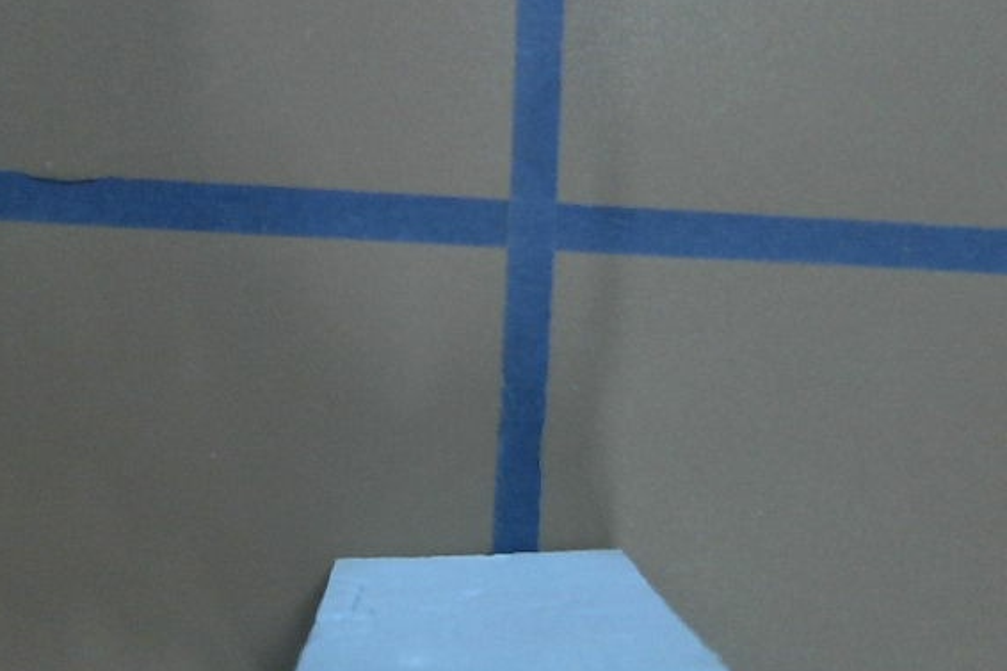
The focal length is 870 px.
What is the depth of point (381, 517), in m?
0.181
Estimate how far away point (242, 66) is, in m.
0.177
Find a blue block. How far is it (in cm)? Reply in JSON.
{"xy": [527, 654], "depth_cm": 12.9}
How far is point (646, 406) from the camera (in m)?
0.185
